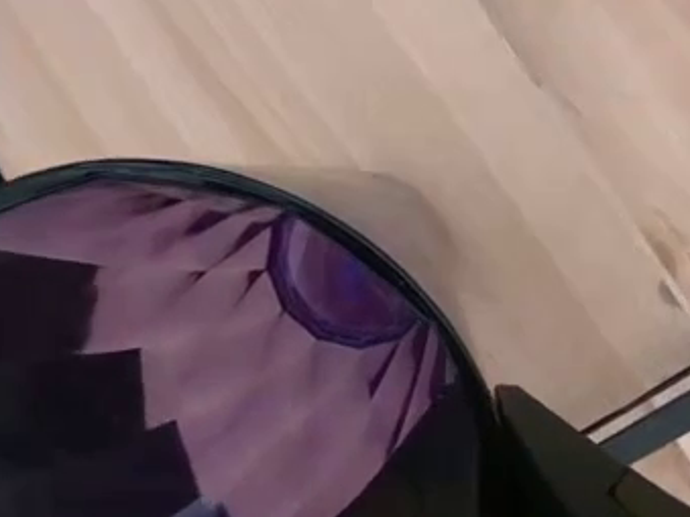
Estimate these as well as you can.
Depth to the spot at (609, 3), please. In m, please.
Answer:
0.346 meters.
Depth to the spot at (458, 62), please. In m, please.
Answer:
0.233 meters.
Depth to the spot at (487, 271), please. In m, please.
Answer:
0.234 meters.
